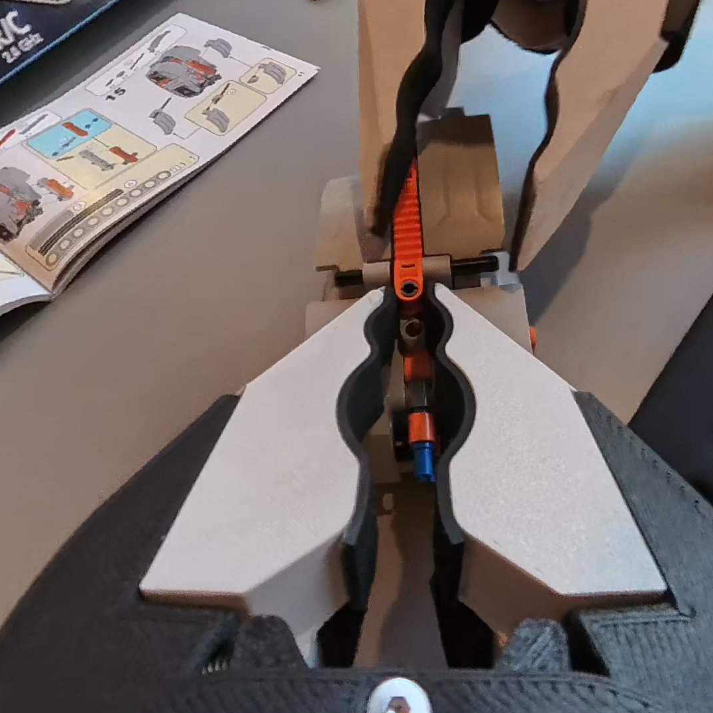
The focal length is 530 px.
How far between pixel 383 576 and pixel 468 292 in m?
0.095

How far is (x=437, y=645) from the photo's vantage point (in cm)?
16.1

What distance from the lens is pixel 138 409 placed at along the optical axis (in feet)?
0.735

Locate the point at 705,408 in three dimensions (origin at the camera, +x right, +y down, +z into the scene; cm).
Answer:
(10.9, 1.6, 15.5)

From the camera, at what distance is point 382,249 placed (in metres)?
0.158

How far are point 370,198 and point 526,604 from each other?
11.5 centimetres

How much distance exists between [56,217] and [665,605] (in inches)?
11.56

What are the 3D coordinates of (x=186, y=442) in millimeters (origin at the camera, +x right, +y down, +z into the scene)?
(-26, 13, 90)

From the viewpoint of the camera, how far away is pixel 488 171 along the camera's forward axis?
0.517ft

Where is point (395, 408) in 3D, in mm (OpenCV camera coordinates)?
(12, 14, 148)

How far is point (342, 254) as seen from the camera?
0.162 metres

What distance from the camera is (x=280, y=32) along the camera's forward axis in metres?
0.329

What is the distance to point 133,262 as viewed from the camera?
0.263 m

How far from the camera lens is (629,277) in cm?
20.2

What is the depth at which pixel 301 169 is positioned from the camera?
270 millimetres
